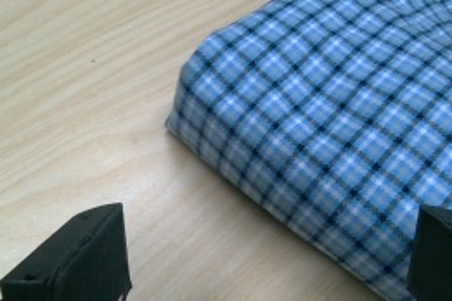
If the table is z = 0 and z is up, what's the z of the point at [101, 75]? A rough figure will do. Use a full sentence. The point at [101, 75] is 0 in above the table.
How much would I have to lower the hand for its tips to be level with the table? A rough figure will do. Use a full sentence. To bring its tips level with the table, the hand must descend 1 in.
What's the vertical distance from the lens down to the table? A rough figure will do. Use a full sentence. The lens's height over the table is 5 in.
